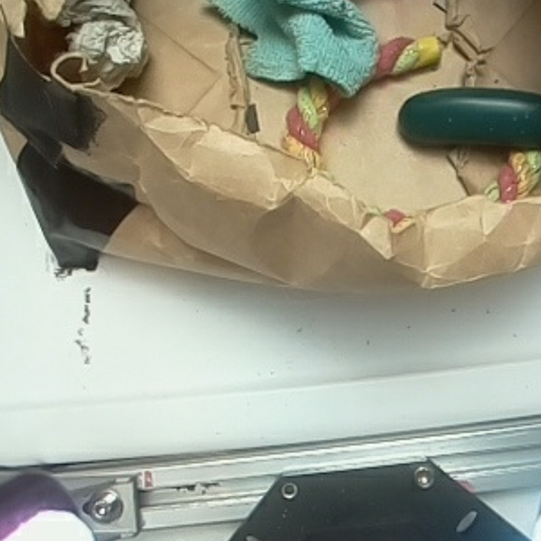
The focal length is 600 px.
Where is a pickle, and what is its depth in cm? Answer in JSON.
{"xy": [480, 116], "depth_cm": 27.5}
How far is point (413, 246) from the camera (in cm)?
18.0
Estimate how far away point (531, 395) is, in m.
0.30
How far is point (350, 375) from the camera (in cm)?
30.1
